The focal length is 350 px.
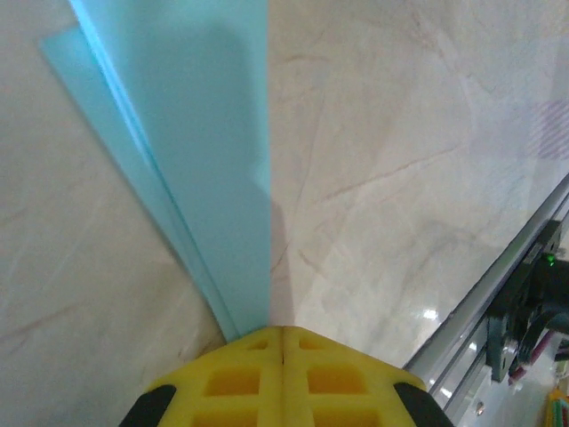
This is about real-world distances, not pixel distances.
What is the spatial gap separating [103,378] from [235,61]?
69 mm

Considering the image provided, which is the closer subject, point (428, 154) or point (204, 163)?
point (204, 163)

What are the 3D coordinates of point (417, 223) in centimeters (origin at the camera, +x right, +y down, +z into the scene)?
(5.8, 0.4, 14.7)

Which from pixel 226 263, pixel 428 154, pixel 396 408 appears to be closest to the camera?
pixel 396 408

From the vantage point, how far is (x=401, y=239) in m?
0.139

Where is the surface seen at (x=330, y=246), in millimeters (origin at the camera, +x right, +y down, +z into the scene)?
(16, 10, 107)

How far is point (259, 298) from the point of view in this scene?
90 millimetres

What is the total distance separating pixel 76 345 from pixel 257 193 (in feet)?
0.157

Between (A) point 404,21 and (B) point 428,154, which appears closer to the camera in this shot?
(A) point 404,21

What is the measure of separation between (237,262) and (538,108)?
0.292 metres

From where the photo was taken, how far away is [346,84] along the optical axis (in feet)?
0.332

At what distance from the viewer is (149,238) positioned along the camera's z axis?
67 millimetres

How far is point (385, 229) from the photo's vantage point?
0.129 metres

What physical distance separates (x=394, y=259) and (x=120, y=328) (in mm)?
104

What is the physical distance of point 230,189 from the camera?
0.079 m

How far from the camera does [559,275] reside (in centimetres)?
28.7

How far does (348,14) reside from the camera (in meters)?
0.097

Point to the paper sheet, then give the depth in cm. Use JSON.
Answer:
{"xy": [204, 133], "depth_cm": 7.3}
